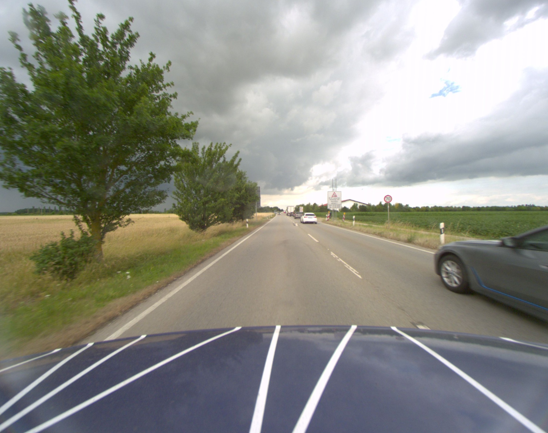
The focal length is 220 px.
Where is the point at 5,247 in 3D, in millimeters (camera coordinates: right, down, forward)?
(-13173, 1509, 11373)

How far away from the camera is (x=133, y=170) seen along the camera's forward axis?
682 cm

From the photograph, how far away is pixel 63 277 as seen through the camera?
17.9 feet

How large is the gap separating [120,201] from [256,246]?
595 cm

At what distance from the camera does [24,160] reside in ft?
19.9

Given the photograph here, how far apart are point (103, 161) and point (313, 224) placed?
73.2ft

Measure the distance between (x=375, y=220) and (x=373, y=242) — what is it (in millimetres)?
22051

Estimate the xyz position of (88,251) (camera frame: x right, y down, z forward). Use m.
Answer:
(-4.62, 0.87, 5.73)

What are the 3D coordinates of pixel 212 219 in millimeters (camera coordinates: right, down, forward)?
(-4359, 224, 16036)

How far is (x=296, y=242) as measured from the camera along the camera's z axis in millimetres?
11761

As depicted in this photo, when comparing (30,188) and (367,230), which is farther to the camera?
(367,230)

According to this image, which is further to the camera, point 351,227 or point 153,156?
point 351,227

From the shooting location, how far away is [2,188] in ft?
20.1

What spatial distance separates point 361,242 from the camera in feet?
38.2

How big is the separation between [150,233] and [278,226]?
12353 mm

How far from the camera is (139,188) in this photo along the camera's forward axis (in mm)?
7334

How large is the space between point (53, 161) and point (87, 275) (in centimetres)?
276

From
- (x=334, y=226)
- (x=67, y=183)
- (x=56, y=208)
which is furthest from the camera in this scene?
(x=334, y=226)

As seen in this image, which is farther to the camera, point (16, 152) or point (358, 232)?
point (358, 232)

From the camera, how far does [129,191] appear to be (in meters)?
7.88

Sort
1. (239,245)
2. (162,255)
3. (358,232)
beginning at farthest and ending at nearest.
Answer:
1. (358,232)
2. (239,245)
3. (162,255)

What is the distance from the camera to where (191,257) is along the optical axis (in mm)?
8320

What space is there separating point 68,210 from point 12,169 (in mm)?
1522
